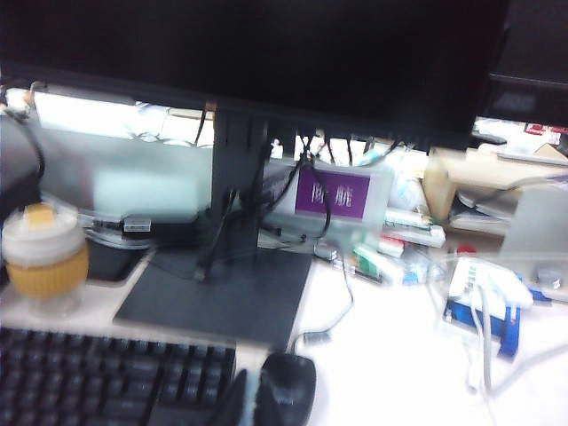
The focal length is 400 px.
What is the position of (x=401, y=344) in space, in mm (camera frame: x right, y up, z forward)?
(143, -170, 525)

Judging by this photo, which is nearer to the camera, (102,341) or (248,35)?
(248,35)

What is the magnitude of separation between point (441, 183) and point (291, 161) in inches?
12.37

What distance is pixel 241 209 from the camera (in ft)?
1.90

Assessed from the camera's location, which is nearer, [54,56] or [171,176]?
[54,56]

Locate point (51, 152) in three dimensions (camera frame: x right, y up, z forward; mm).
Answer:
(-397, 102, 669)

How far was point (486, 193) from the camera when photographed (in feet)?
2.29

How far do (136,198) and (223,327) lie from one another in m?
0.30

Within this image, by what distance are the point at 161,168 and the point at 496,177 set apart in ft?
1.91

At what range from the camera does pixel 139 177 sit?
670 millimetres

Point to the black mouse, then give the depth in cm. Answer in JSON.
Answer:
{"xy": [287, 391], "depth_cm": 40.7}

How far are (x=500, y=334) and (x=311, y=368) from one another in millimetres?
264

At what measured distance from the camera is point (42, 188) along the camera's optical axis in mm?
694

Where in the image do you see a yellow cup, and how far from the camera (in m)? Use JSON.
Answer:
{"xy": [43, 256], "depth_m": 0.459}

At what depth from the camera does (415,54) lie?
381 mm

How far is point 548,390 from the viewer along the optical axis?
48.1 centimetres

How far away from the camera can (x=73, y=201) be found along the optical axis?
70.4 cm

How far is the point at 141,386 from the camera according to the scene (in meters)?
0.39

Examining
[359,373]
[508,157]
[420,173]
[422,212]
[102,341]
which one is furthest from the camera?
[420,173]

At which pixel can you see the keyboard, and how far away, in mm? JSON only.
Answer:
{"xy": [98, 378], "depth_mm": 396}
